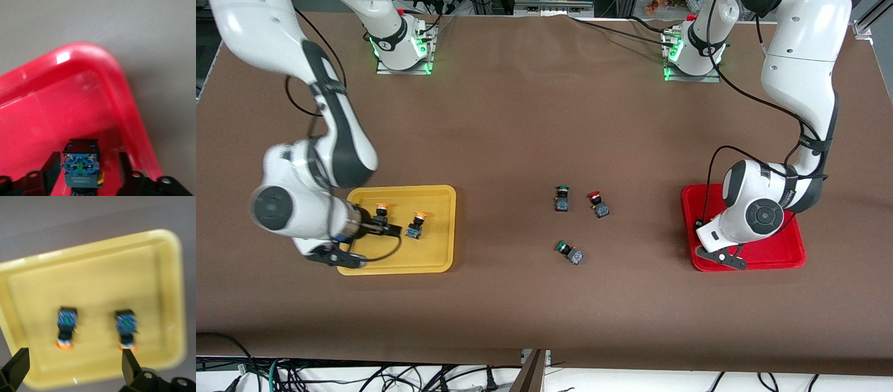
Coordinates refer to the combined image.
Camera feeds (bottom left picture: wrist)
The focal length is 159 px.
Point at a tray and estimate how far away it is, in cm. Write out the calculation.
Pixel: (87, 277)
Edges: (2, 331), (184, 294)
Size in pixels = sqrt((184 - 2)^2 + (331 - 294)^2) = 186 px
Actual size: about 35.6 cm
Distance from the camera = focal length * actual size / size in pixels = 159 * 35.6 / 186 = 30.4 cm
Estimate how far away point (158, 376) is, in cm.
10.4
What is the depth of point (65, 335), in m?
0.295
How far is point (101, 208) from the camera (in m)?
0.265
